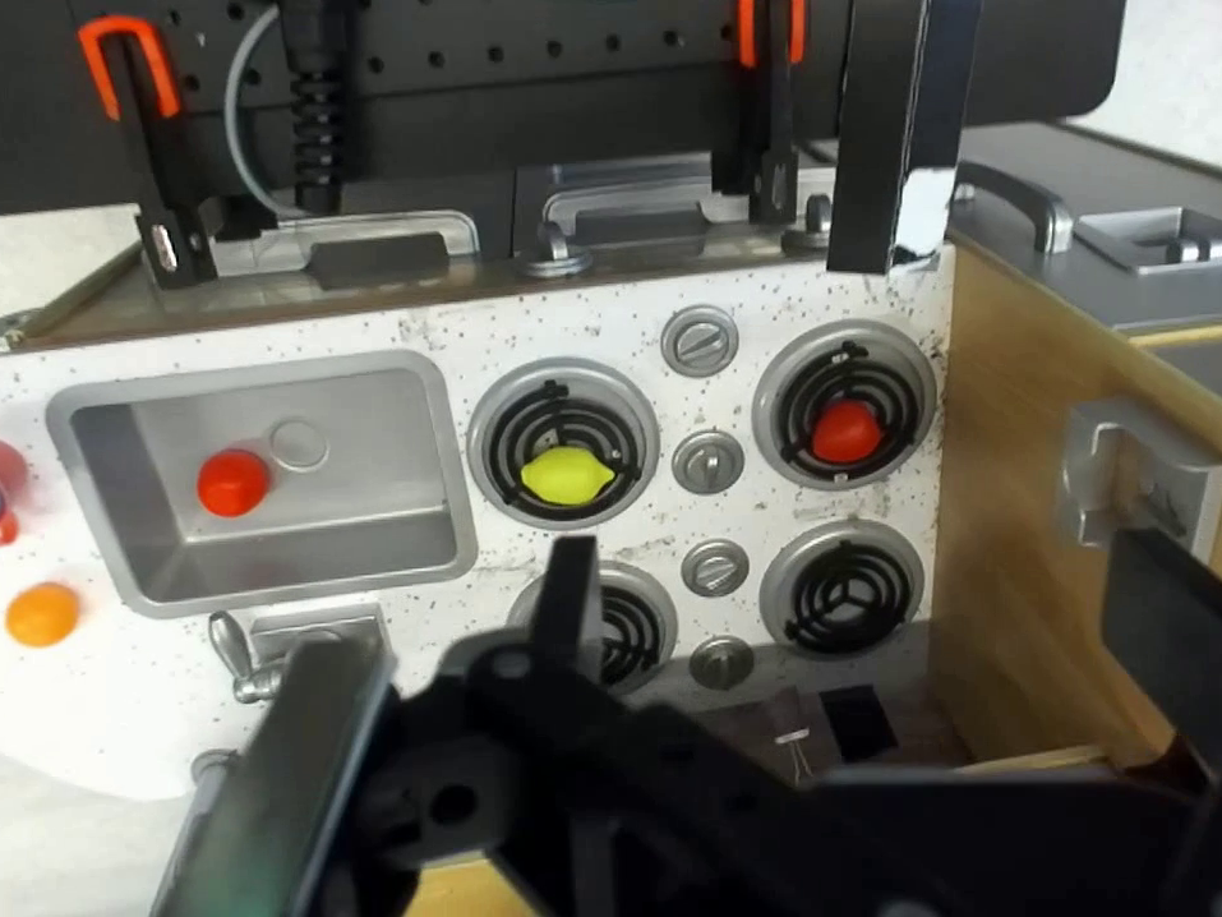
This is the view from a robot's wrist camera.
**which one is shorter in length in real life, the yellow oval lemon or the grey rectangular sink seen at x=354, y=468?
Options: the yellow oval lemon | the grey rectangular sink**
the yellow oval lemon

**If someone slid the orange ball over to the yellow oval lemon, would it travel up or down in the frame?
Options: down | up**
up

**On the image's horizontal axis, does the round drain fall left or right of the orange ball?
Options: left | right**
right

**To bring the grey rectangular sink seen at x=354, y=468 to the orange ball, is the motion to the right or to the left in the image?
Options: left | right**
left

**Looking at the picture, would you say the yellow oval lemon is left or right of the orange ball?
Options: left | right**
right

